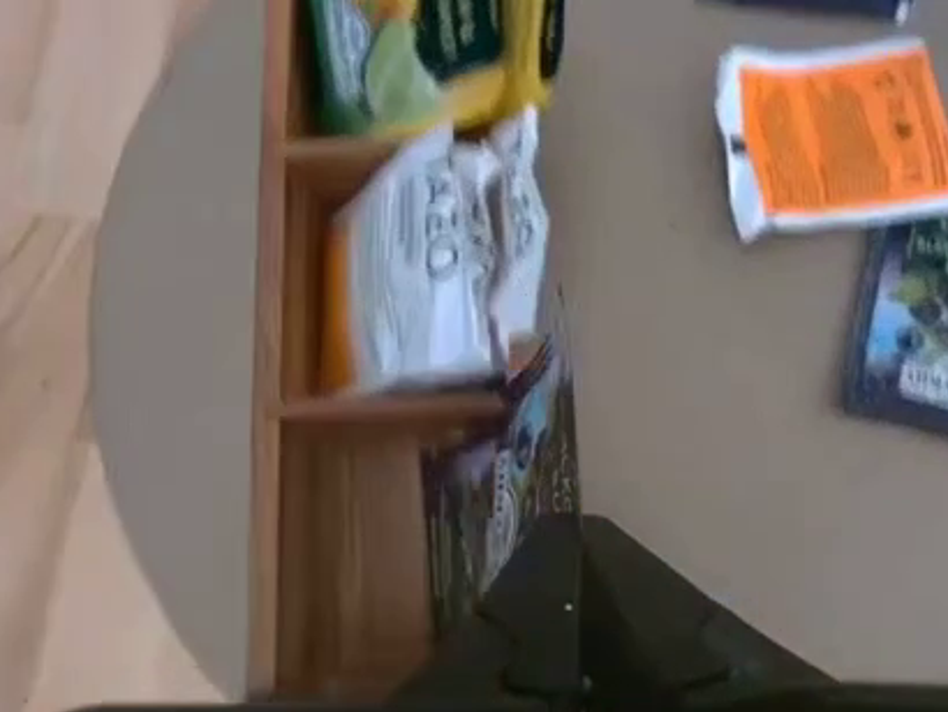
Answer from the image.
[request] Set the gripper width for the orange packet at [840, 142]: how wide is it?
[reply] 7.7 cm.
